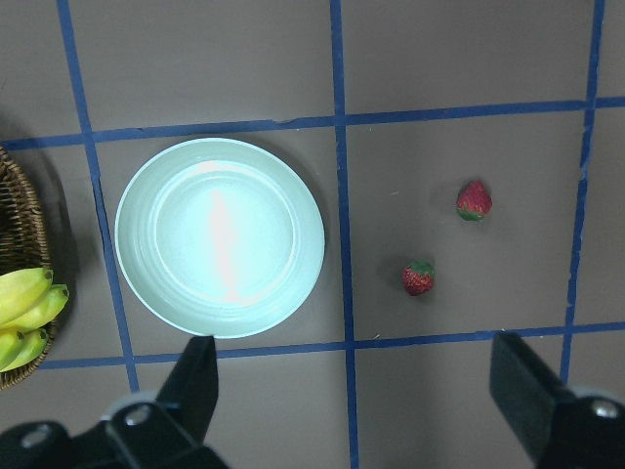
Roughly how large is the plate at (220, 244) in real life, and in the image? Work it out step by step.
Actual span ≈ 19.7 cm
Edge pixels: (114, 237), (323, 237)
Apparent span = 323 − 114 = 209 px
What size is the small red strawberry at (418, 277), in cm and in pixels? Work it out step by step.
Actual span ≈ 3.3 cm
Edge pixels: (418, 261), (418, 294)
Apparent span = 294 − 261 = 33 px
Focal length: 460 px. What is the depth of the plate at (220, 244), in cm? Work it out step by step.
Depth = focal length × actual span / apparent span = 460 × 19.7 / 209 = 43.4 cm
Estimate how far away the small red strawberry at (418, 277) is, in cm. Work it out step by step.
Depth = focal length × actual span / apparent span = 460 × 3.3 / 33 = 46.0 cm
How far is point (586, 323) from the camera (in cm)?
49.6
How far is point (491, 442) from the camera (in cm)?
53.5
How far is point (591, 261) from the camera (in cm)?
47.7
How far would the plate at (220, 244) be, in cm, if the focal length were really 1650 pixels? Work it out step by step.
Depth = focal length × actual span / apparent span = 1650 × 19.7 / 209 = 155.5 cm
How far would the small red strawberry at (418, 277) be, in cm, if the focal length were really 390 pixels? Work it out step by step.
Depth = focal length × actual span / apparent span = 390 × 3.3 / 33 = 39.0 cm
